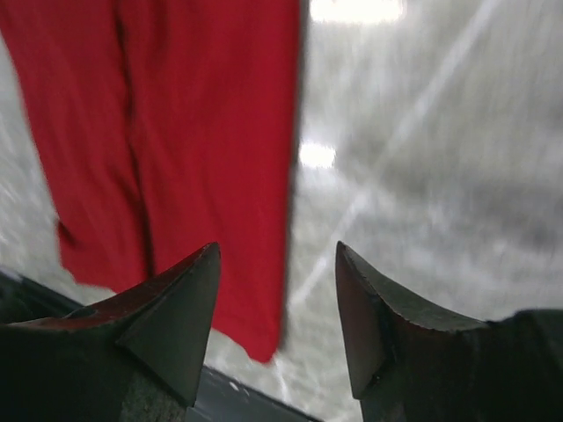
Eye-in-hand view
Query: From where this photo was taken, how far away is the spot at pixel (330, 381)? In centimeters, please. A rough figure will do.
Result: Its depth is about 27 centimeters.
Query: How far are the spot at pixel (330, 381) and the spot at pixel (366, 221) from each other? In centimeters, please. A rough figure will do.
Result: Close to 14 centimeters.
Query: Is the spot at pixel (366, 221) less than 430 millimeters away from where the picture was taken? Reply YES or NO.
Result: YES.
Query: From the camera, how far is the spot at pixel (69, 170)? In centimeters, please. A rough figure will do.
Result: Looks like 30 centimeters.
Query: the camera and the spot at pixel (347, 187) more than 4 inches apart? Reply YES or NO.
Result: YES.
